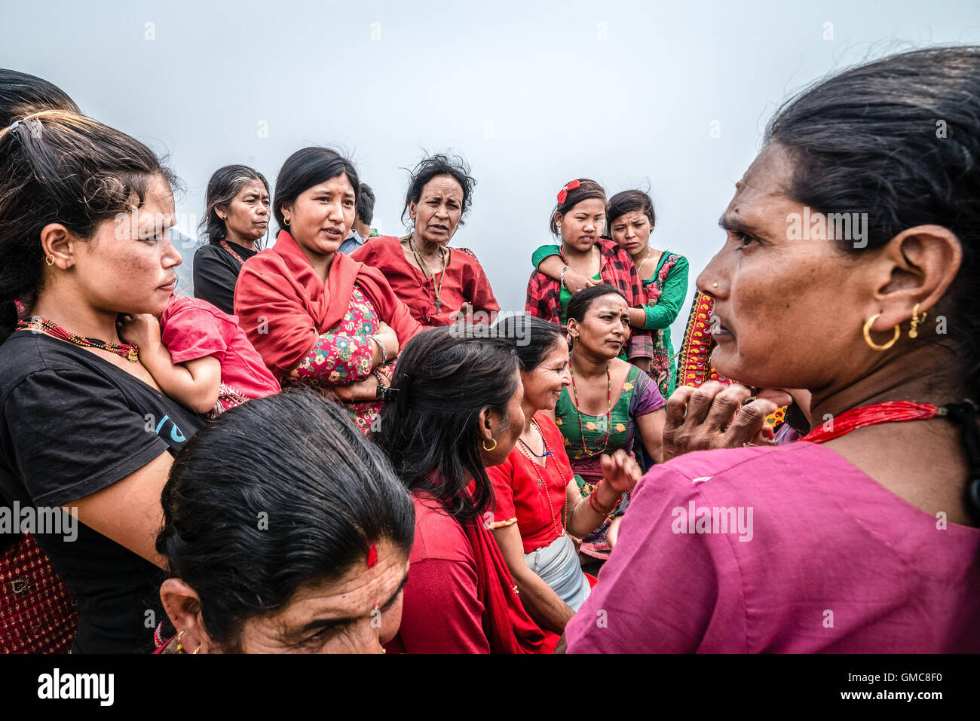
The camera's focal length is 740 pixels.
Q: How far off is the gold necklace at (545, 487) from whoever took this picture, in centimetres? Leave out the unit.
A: 147.2
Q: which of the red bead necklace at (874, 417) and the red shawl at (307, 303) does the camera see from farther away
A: red shawl
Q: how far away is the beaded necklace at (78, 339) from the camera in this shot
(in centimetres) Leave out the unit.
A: 90.3
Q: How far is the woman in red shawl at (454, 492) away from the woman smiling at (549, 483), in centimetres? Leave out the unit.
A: 39.0
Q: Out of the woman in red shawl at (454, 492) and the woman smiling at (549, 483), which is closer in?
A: woman in red shawl
